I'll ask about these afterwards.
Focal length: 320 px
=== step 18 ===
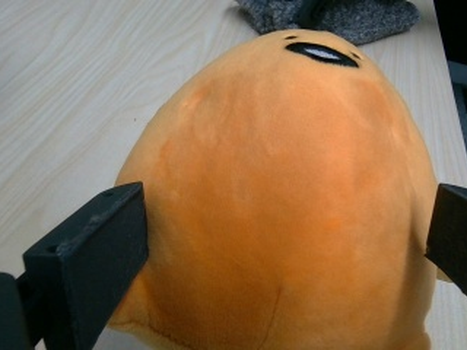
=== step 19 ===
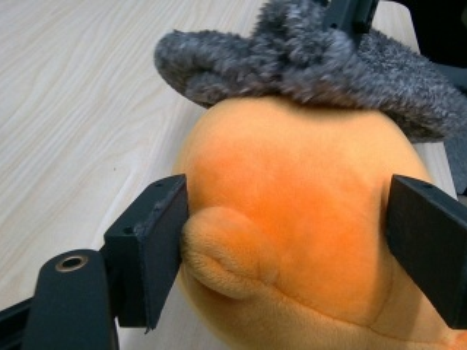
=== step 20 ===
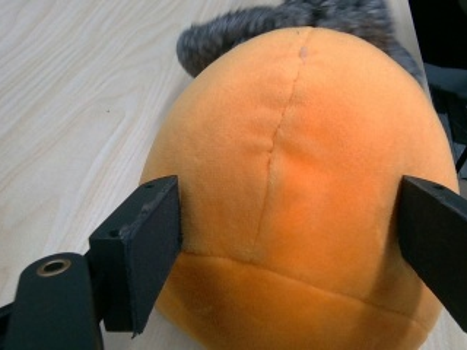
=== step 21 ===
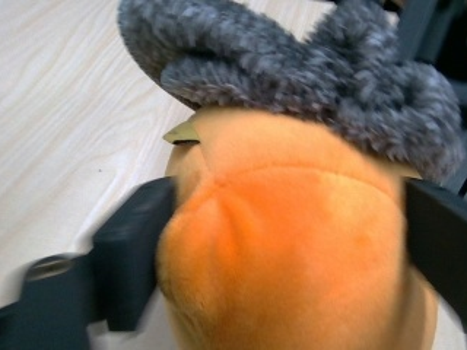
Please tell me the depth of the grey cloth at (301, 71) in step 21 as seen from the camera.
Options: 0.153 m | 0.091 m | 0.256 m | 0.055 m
0.091 m

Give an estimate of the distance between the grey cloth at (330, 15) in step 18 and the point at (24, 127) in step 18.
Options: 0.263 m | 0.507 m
0.263 m

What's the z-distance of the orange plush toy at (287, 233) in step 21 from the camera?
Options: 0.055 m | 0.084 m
0.084 m

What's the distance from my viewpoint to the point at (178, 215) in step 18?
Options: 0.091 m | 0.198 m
0.091 m

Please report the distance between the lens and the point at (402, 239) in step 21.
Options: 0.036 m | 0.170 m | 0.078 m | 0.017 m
0.078 m

